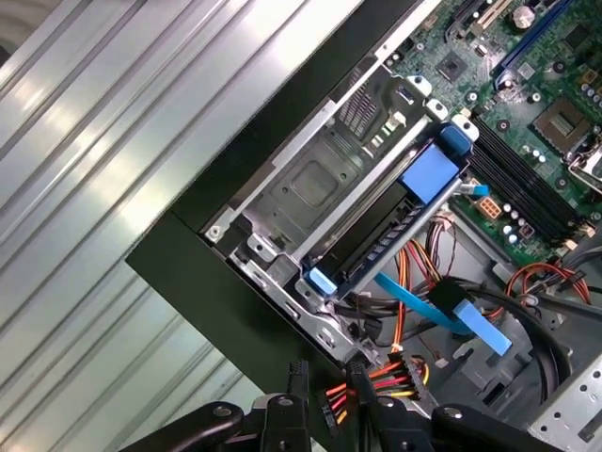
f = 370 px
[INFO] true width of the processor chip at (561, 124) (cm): 4.2
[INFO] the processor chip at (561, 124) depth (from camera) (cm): 33.5
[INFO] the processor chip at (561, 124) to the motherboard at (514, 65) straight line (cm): 6.9
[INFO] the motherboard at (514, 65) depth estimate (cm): 33.6
